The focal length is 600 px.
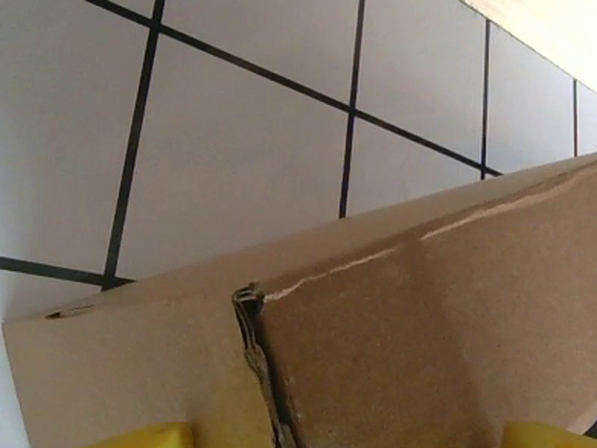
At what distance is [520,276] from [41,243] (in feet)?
0.521

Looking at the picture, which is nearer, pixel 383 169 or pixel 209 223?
pixel 209 223

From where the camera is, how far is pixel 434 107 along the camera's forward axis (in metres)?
0.327

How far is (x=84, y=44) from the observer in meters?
0.221

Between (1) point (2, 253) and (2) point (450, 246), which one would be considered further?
(1) point (2, 253)

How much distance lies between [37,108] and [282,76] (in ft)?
0.344

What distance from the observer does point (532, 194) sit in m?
0.110

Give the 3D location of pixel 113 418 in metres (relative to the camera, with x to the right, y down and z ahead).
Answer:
(-0.038, 0.040, 0.127)

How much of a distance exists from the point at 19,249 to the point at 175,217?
0.182 feet

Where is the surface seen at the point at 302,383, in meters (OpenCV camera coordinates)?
(0.001, 0.020, 0.075)

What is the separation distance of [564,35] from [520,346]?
337mm

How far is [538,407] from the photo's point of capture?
10.0 cm

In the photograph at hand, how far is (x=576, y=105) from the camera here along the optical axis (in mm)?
417

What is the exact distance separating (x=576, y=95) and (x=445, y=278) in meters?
0.385

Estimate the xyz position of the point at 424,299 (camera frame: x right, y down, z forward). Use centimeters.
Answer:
(1.9, 1.1, 8.9)

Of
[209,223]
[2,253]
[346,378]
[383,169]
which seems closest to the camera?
[346,378]

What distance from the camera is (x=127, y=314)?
109mm

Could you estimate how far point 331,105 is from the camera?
0.930 feet

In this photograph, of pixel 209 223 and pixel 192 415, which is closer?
pixel 192 415

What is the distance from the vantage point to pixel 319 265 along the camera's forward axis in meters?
0.081

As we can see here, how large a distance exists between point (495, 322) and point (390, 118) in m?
0.221

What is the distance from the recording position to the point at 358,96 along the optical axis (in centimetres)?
29.5

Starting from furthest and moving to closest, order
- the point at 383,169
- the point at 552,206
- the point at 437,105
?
1. the point at 437,105
2. the point at 383,169
3. the point at 552,206
